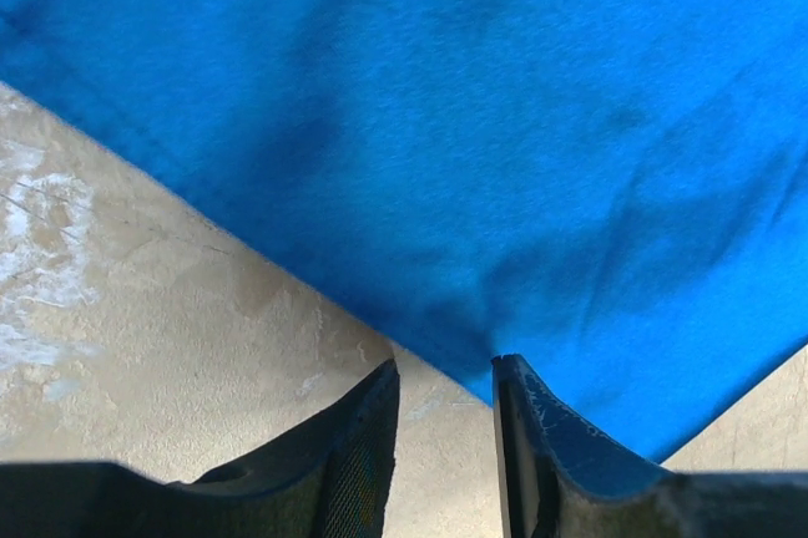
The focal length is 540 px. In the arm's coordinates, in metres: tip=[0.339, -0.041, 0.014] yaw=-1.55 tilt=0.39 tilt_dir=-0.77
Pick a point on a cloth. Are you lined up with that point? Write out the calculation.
Cloth: at (592, 171)
Going straight down, the gripper lands at: (449, 354)
Offset right in the image ≈ 0.038 m
Offset up in the image ≈ 0.051 m
Image right, in the arm's axes = (cos(yaw), sin(yaw)) = (cos(-1.55), sin(-1.55)) = (0.021, -1.000)
Image up, in the arm's axes = (-sin(yaw), cos(yaw)) = (1.000, 0.021)
Move = offset right × image right + offset up × image up = 0.038 × (0.021, -1.000) + 0.051 × (1.000, 0.021) = (0.052, -0.037) m
Goal = tip + move = (0.339, -0.041) + (0.052, -0.037) = (0.391, -0.078) m
Distance to move = √(0.052² + (-0.037)²) = 0.064 m
Lined up (within 0.02 m)? 0.064 ≥ 0.02, so no
